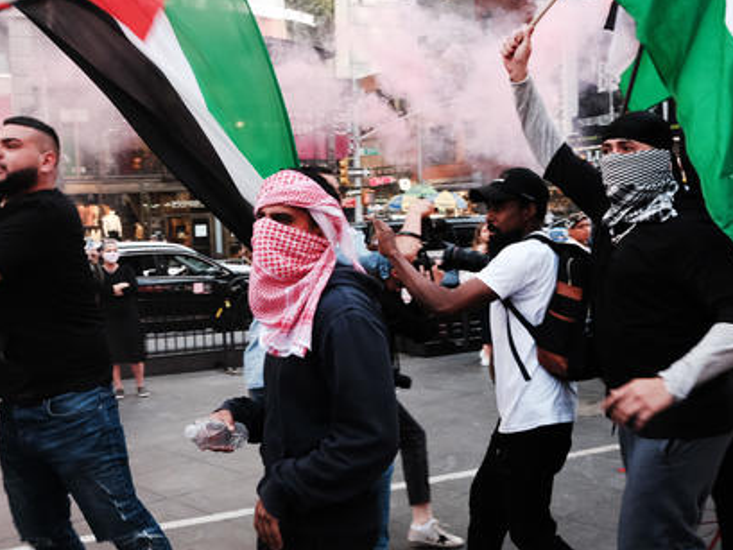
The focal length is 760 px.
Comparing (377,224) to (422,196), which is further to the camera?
(422,196)

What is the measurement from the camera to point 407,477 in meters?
4.32

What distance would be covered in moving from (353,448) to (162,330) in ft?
31.7

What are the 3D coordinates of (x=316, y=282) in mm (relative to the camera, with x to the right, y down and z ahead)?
(-149, 21, 2229)

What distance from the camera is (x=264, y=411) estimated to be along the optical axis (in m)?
2.65

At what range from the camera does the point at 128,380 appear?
33.6 ft

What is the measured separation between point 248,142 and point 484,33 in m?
24.8

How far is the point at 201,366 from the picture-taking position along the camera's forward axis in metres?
10.9

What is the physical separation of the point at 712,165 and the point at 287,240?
148 centimetres

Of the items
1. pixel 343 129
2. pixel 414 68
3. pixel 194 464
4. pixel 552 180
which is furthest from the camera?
pixel 343 129

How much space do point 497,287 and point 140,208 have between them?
27614 mm

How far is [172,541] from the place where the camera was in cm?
453

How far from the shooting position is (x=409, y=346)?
1143 centimetres

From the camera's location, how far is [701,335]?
8.39 feet

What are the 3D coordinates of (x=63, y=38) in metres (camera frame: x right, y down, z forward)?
(-1.23, -0.96, 3.02)

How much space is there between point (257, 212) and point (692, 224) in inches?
56.9

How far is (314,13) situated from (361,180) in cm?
715

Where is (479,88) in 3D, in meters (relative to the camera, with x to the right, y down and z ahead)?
(3.35, -5.56, 22.71)

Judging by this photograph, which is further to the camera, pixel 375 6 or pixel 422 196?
pixel 375 6

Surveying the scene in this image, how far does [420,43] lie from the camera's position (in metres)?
18.1

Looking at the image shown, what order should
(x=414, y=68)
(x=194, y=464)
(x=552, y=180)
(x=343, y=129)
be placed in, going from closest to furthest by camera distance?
(x=552, y=180)
(x=194, y=464)
(x=414, y=68)
(x=343, y=129)

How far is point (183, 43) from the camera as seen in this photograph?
3123 millimetres
